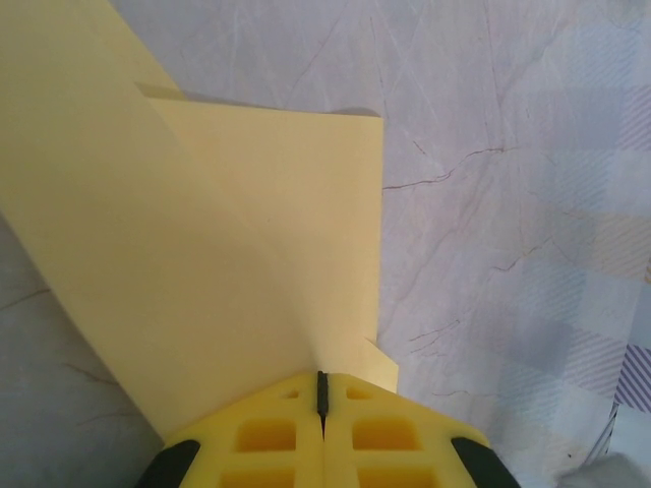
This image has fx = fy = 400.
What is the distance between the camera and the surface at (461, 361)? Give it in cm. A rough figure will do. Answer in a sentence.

The camera is separated from the surface at (461, 361) by 15 cm.

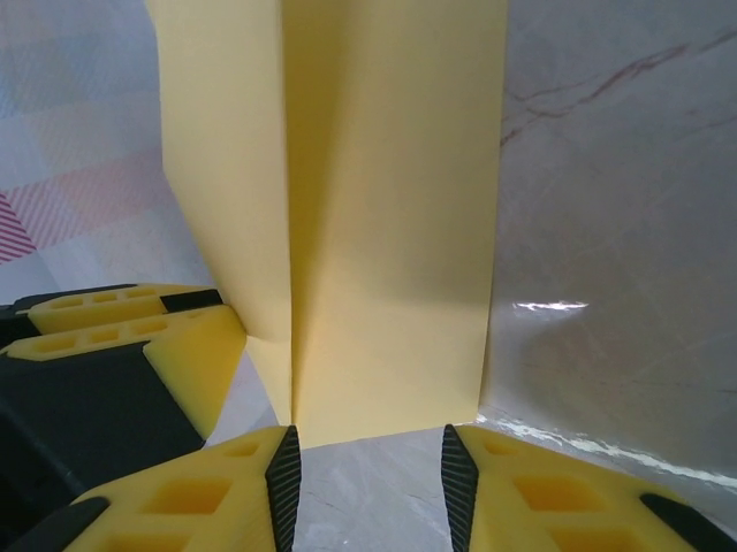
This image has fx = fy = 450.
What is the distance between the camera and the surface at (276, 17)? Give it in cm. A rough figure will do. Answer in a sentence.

The camera is separated from the surface at (276, 17) by 9 cm.

